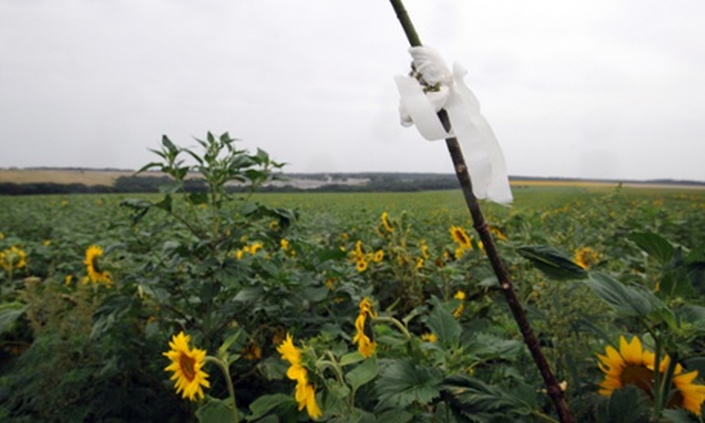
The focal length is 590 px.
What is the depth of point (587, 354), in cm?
157.3
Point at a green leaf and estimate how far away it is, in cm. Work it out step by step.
Position in the image: (488, 397)
Edge pixels: (442, 388), (537, 405)
Apparent span = sqrt((537 - 442)^2 + (405 - 388)^2) = 97 px
Real span: about 16.6 cm
Depth = focal length * real span / apparent span = 590 * 16.6 / 97 = 101.0 cm
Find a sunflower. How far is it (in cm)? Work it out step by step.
Position in the image: (187, 368)
Edge pixels: (178, 334), (196, 399)
Apparent span = sqrt((196 - 178)^2 + (399 - 334)^2) = 67 px
Real span: about 17.4 cm
Depth = focal length * real span / apparent span = 590 * 17.4 / 67 = 153.2 cm
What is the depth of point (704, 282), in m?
1.246
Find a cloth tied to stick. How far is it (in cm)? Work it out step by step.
Position in the image: (460, 115)
Edge pixels: (409, 49), (511, 201)
Apparent span = sqrt((511 - 409)^2 + (201 - 49)^2) = 183 px
Real span: about 26.2 cm
Depth = focal length * real span / apparent span = 590 * 26.2 / 183 = 84.5 cm
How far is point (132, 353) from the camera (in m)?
2.080
